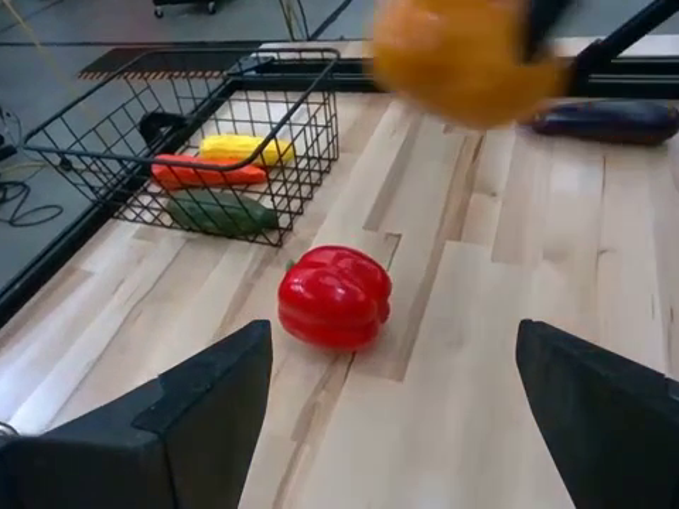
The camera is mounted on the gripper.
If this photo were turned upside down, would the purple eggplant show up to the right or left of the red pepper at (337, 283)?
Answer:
Left
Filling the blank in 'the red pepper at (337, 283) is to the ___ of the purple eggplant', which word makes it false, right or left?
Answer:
Right
